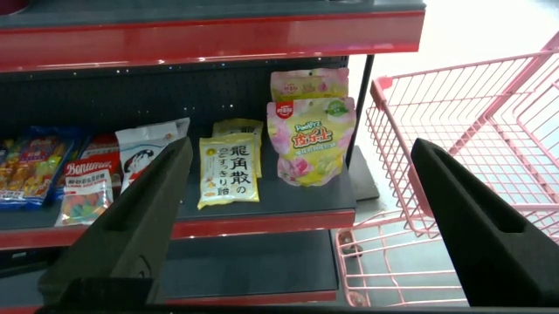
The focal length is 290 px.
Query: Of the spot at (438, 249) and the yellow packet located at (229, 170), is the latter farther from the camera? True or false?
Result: false
